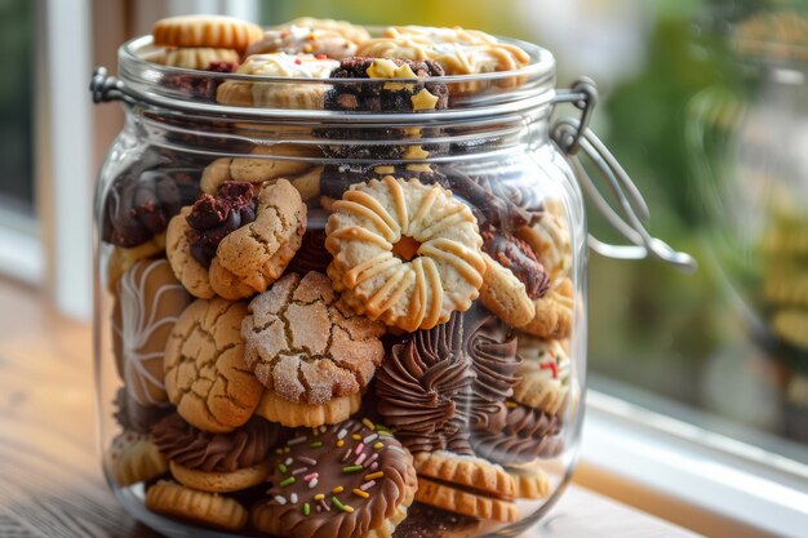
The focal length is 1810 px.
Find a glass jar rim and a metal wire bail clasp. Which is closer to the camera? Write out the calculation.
Glass jar rim: pixel (470, 109), depth ≈ 50.8 cm
Metal wire bail clasp: pixel (616, 182), depth ≈ 57.4 cm
Compare the depths: 50.8 < 57.4
Closer to the camera: glass jar rim
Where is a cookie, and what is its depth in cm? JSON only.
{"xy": [453, 58], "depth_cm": 51.9}
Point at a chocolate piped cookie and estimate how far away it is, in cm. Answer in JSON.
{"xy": [216, 453], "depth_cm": 50.7}
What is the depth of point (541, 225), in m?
0.527
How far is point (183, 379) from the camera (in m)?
0.510
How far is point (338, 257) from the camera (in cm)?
49.1
